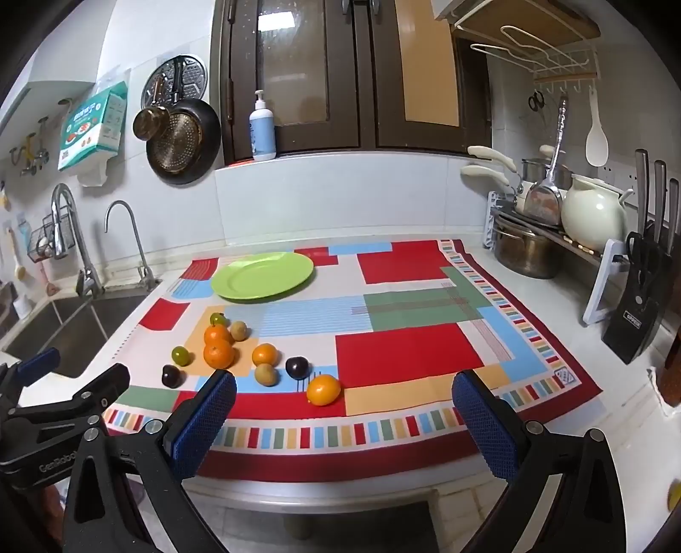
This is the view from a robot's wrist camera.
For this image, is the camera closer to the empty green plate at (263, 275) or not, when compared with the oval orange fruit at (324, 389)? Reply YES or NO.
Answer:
NO
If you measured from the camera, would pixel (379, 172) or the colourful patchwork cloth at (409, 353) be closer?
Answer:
colourful patchwork cloth at (409, 353)
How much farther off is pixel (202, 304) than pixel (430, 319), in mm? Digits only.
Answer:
66
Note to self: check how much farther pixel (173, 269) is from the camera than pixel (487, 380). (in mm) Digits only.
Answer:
360
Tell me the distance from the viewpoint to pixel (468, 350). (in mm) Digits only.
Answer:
321
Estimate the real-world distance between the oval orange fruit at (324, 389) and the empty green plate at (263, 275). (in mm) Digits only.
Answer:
359
